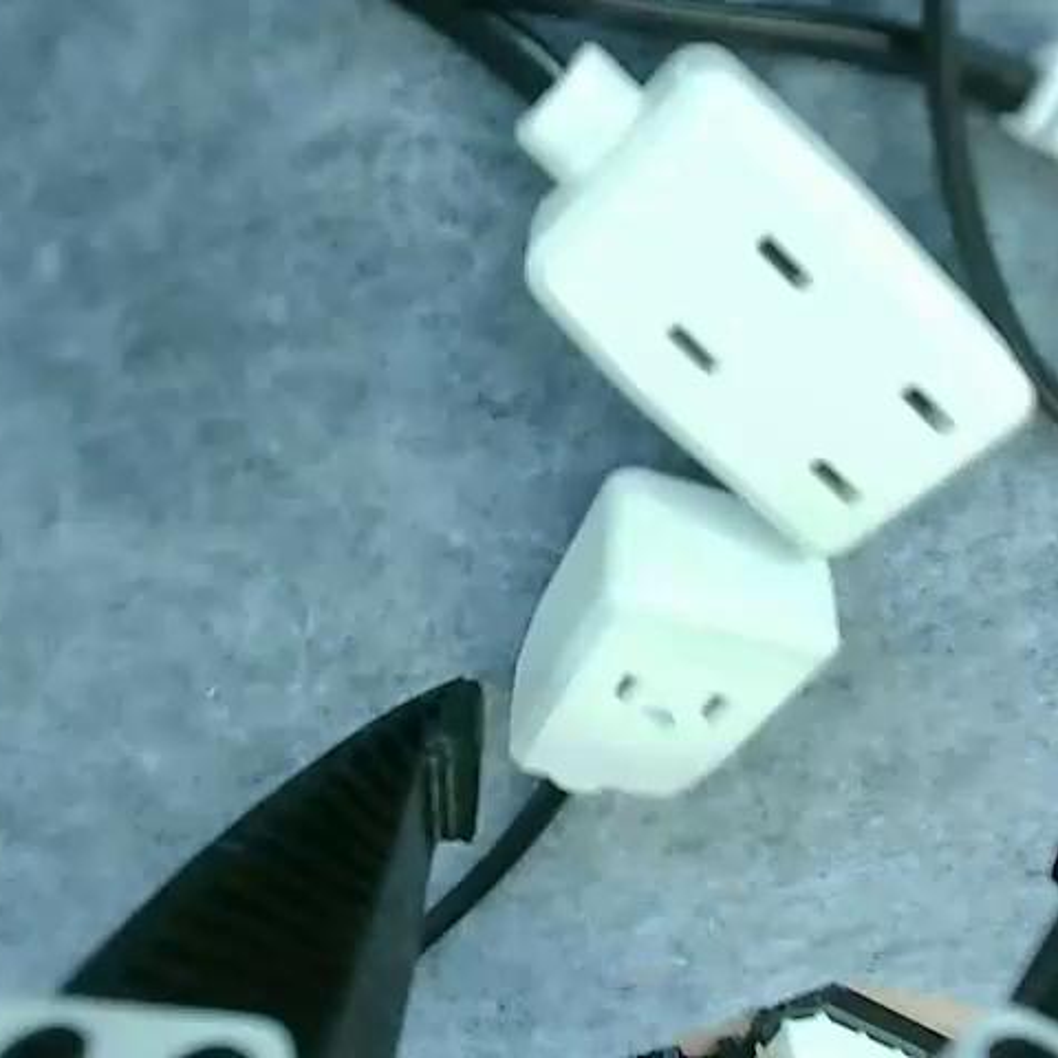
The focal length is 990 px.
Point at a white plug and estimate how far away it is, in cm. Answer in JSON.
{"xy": [679, 622], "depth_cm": 12.5}
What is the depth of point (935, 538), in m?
0.154
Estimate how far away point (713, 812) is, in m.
0.186
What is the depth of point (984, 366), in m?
0.111
